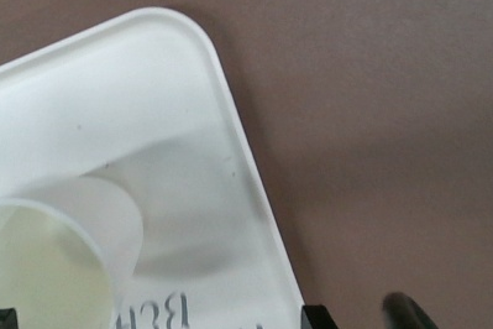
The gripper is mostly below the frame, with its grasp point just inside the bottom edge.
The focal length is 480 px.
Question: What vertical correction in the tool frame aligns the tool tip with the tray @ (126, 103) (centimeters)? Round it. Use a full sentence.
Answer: The up/down offset of the tray @ (126, 103) from the tool axis, in the gripper's frame, is 7 cm up.

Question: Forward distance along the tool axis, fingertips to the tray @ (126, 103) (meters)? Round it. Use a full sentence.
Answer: Ignoring sideways offset, the tray @ (126, 103) is ahead of the fingertips along the gripper's pointing direction by 0.10 m.

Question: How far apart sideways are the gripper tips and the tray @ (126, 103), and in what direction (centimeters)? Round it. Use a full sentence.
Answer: The horizontal offset in the image from the tool tip to the tray @ (126, 103) is 2 cm left.

